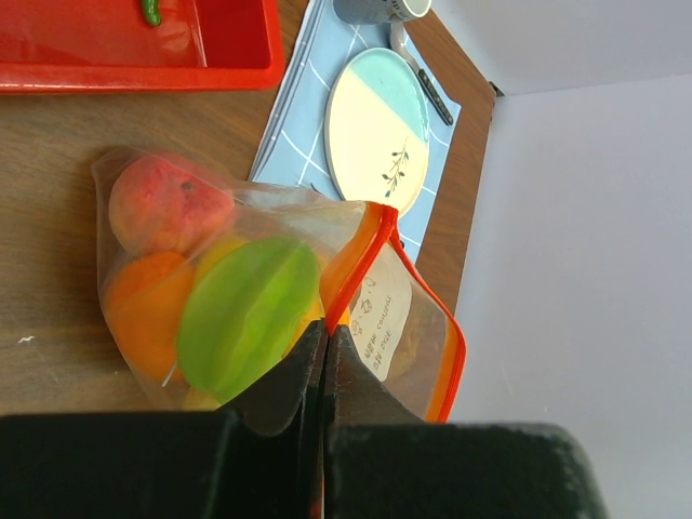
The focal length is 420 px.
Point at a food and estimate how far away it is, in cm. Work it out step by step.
Pixel: (162, 210)
Edge pixels: (109, 205), (233, 205)
Size in the image = 233 - 109 = 124 px
Physical size ~ 7.1 cm
Depth = focal length * physical size / size in the image = 420 * 7.1 / 124 = 24.0 cm
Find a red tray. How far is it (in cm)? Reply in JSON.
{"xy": [61, 45], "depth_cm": 26.6}
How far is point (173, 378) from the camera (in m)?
0.22
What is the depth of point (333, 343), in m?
0.12
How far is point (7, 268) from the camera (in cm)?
26.4
